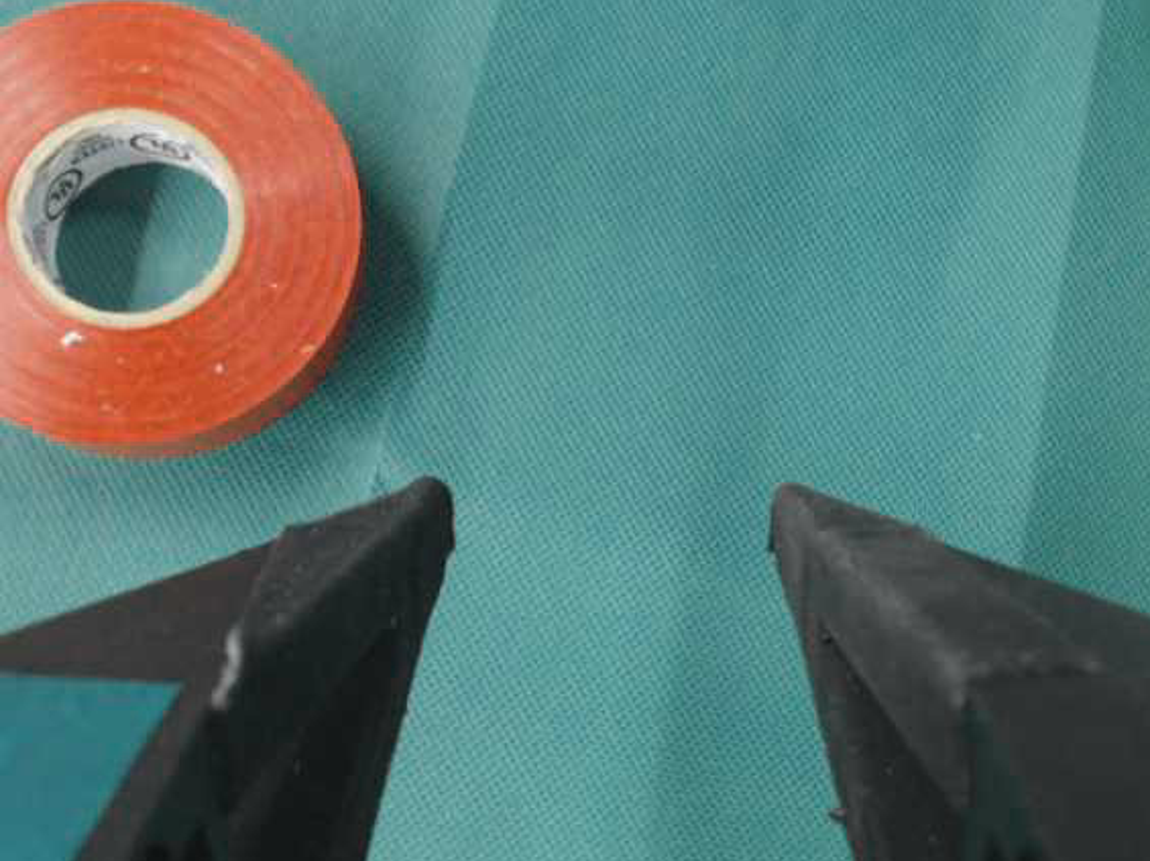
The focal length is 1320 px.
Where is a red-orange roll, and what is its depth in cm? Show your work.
Pixel: (110, 84)
Edges: (181, 7), (181, 452)
Size in pixels = 452 - 7 = 445 px
Physical size ≈ 7.4 cm
Depth = focal length * physical size / size in pixels = 1320 * 7.4 / 445 = 22.0 cm
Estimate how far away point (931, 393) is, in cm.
25.0
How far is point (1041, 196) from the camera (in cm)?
25.9
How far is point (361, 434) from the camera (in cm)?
23.3
